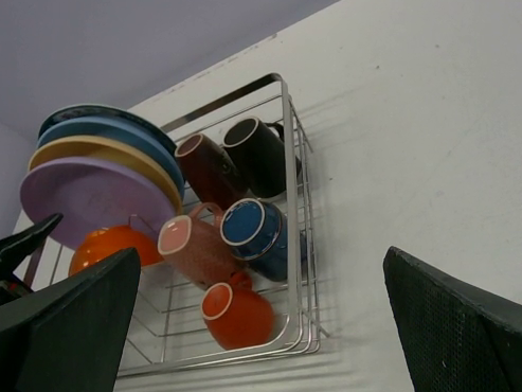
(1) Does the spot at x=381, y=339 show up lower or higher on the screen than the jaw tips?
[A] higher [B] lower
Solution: [B] lower
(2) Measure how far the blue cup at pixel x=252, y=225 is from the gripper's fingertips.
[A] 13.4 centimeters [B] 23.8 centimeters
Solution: [B] 23.8 centimeters
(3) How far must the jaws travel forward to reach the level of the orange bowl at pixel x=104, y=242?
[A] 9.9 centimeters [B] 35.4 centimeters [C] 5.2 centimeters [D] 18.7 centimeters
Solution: [D] 18.7 centimeters
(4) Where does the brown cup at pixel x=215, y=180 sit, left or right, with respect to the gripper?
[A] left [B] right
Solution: [A] left
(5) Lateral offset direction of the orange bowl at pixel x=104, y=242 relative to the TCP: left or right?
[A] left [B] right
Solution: [A] left
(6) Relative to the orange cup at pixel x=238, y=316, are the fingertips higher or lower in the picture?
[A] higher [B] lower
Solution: [A] higher
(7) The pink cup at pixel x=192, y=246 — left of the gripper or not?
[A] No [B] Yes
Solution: [B] Yes
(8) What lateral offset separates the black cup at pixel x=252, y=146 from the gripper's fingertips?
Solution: left 1.0 centimeters
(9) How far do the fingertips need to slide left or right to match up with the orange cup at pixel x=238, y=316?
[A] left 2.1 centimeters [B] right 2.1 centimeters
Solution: [A] left 2.1 centimeters
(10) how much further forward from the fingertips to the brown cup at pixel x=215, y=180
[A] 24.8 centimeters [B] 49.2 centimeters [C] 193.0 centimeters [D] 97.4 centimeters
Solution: [A] 24.8 centimeters
